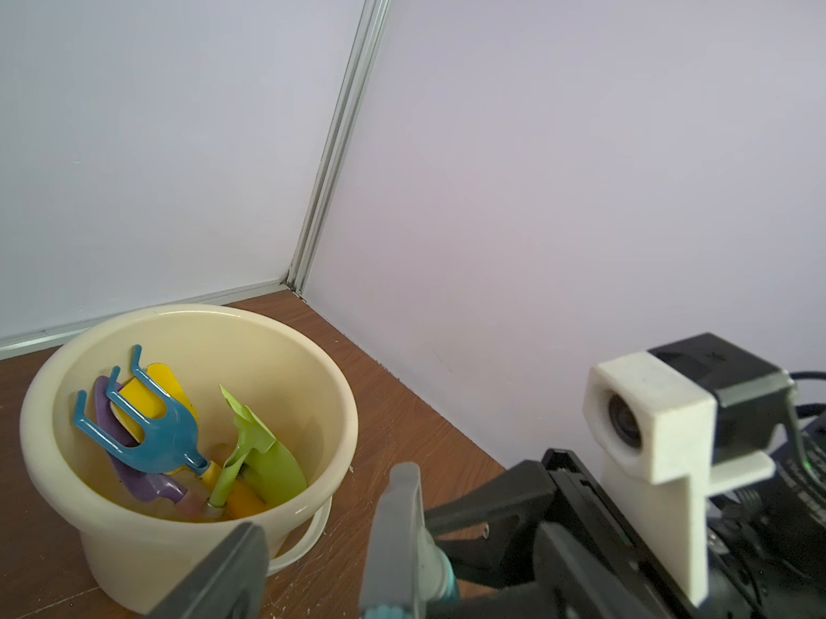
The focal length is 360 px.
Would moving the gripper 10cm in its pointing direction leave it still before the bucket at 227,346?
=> Yep
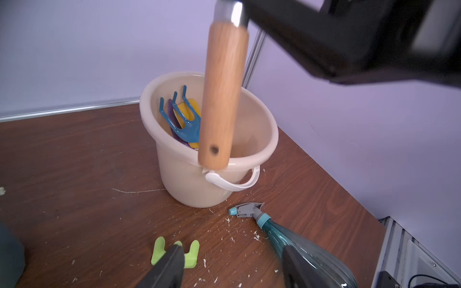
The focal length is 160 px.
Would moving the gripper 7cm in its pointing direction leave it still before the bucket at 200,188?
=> Yep
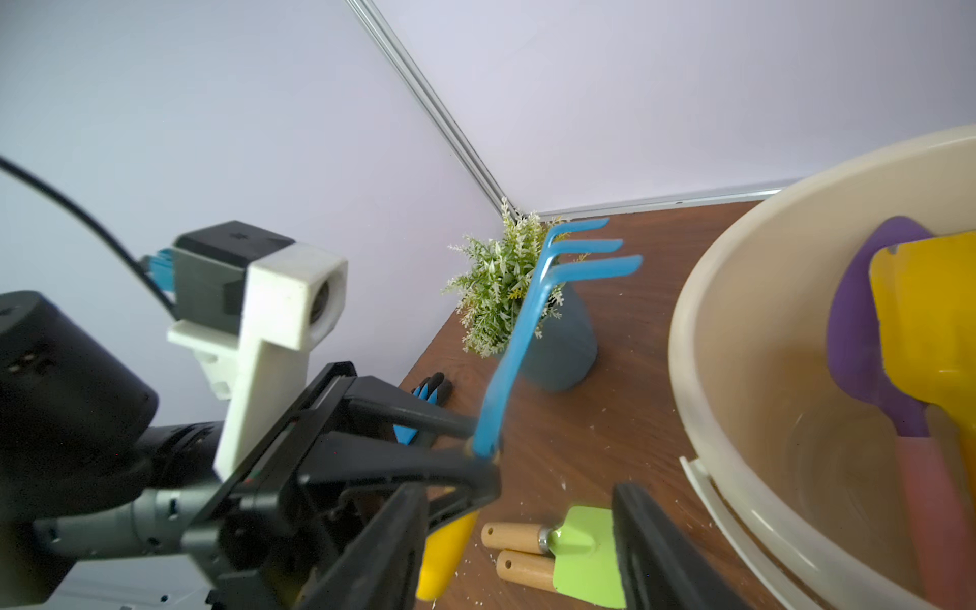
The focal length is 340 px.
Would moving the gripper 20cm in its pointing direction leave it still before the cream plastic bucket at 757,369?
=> Nope
